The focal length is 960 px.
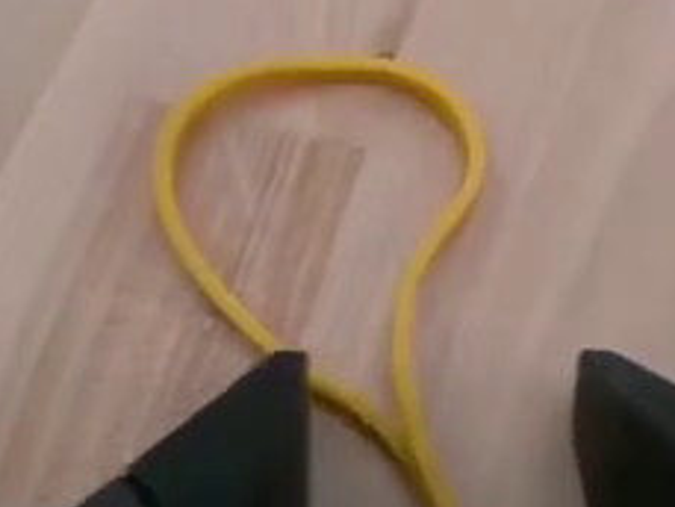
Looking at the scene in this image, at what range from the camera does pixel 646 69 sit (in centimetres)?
11.3

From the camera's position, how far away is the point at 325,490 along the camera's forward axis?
0.094m

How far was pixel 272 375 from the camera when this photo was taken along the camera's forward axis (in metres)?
0.097

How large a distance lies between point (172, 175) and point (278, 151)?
0.013 metres

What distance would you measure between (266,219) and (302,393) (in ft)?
0.075

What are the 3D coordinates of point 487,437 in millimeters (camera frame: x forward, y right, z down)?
(95, 15, 18)

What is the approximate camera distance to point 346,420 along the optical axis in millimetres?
98

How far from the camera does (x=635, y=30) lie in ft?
0.381

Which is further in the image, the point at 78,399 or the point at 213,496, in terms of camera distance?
the point at 78,399

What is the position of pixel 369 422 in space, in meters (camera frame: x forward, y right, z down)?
(0.096, 0.003, 0.017)

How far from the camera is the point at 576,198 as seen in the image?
106mm

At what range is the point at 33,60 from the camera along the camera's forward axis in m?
0.121

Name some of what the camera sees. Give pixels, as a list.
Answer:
- yellow rubber band (313, 210)

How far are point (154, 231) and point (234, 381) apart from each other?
0.069 ft

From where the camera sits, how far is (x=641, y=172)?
10.7 centimetres

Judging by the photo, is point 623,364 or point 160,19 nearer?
point 623,364

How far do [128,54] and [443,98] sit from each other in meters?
0.041
